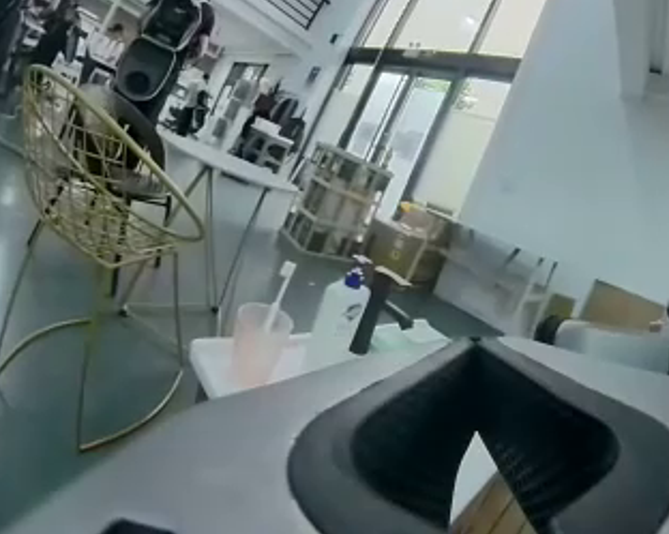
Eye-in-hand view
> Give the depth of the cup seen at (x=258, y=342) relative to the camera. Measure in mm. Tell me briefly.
The cup seen at (x=258, y=342) lies at roughly 477 millimeters from the camera.
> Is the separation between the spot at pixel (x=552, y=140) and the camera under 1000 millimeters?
Nope
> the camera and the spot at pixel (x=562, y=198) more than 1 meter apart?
Yep
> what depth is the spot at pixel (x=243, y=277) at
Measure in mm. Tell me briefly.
Looking through the camera, the spot at pixel (x=243, y=277) is about 2075 millimeters away.
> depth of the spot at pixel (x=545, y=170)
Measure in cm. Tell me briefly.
The camera is separated from the spot at pixel (x=545, y=170) by 234.9 centimeters.
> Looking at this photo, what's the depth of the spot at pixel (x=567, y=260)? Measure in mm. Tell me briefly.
From where the picture was taken, the spot at pixel (x=567, y=260) is about 2222 millimeters away.
